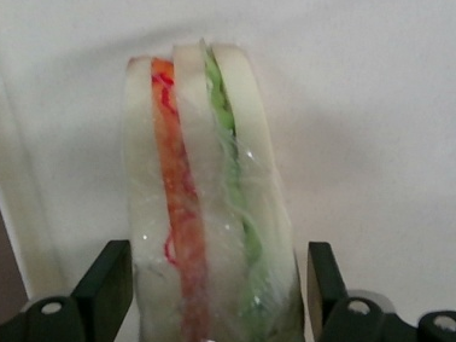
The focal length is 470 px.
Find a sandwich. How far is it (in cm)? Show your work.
Location: (208, 224)
Edge pixels: (129, 223), (287, 214)
Span in the image = sqrt((287 - 129)**2 + (223 - 214)**2) = 158 px
True span ~ 5.1 cm
Distance = focal length * true span / span in the image = 470 * 5.1 / 158 = 15.2 cm
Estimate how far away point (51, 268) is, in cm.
21.1
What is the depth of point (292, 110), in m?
0.193
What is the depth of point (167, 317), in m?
0.145
